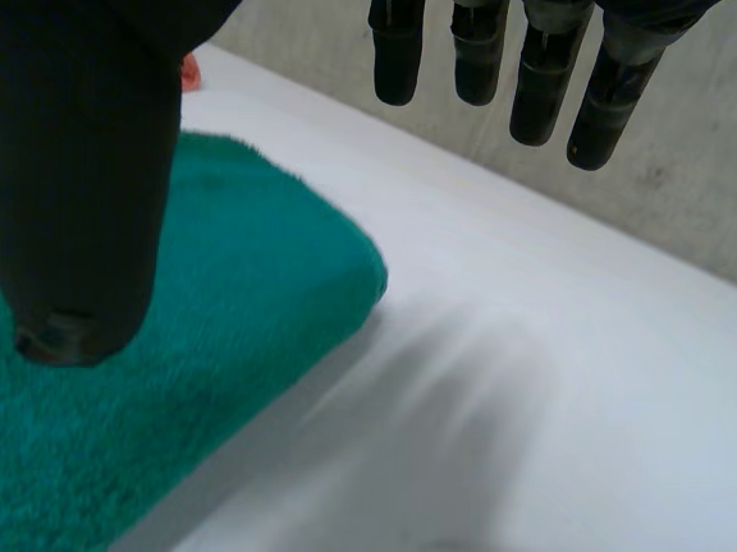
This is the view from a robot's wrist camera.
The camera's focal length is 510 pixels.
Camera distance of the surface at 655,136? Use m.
0.546 m

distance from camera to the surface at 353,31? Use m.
0.712 m

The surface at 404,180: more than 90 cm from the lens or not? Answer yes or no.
No

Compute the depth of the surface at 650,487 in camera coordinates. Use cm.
23.2 cm

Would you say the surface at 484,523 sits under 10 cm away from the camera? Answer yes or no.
No

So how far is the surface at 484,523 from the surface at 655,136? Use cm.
51.0 cm

